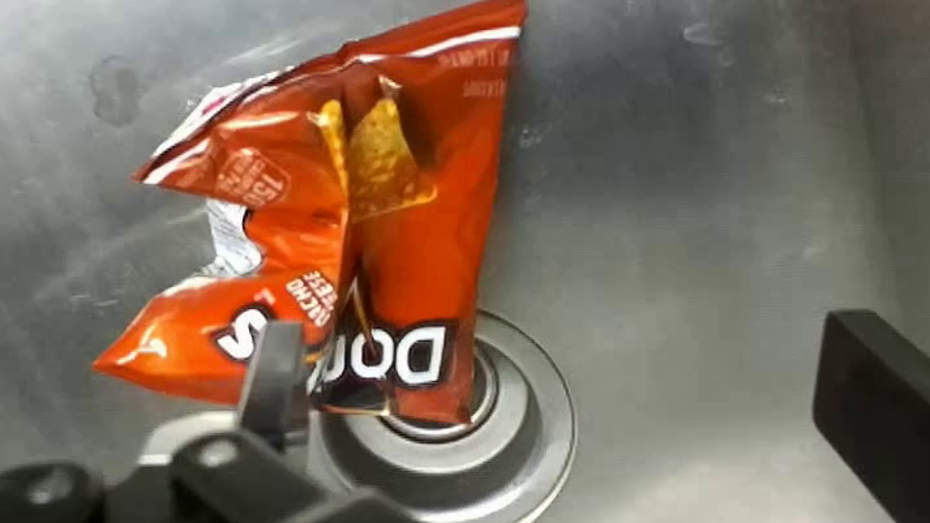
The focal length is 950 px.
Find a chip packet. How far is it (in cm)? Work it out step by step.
Position in the image: (330, 153)
Opposite edges: (143, 165), (489, 215)
Span in pixels = sqrt((489 - 143)^2 + (215 - 165)^2) = 350 px
Real span ≈ 11.0 cm
Depth = focal length * real span / span in pixels = 950 * 11.0 / 350 = 29.9 cm
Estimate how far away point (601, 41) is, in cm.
31.1
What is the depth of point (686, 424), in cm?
36.9
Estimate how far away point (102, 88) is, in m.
0.33
